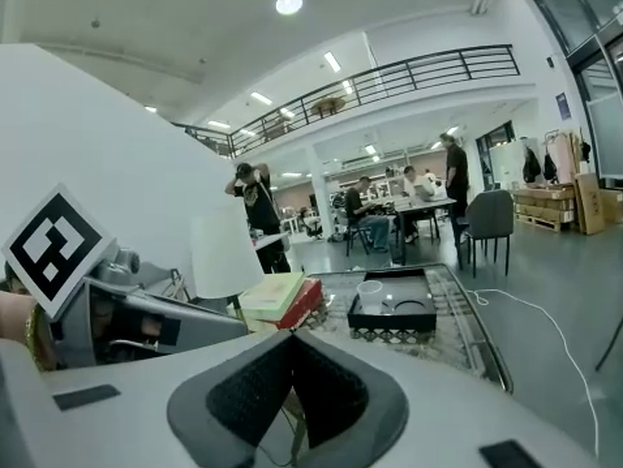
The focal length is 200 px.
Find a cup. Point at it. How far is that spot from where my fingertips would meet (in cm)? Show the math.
Where the fingertips would meet: at (279, 325), depth ≈ 10.7 cm
Cup: at (370, 291), depth ≈ 50.7 cm
Forward = object depth − fingertip depth = 50.7 − 10.7 = 40.0 cm
Right of the fingertips ≈ 22.3 cm
Down from the fingertips ≈ 10.7 cm
Straight-line distance = √(forward² + right² + down²) = √(40.0² + 22.3² + 10.7²) = 47.0 cm
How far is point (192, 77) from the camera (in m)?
4.44
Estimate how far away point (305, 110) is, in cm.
441.0
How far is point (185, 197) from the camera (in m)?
2.67
